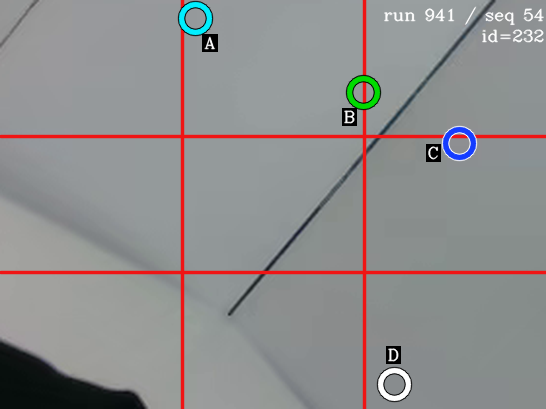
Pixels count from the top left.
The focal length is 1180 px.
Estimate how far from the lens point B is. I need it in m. 1.26
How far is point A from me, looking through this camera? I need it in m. 1.14
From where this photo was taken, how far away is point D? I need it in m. 1.18
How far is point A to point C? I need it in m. 0.30
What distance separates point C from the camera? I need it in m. 1.23
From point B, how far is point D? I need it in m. 0.31
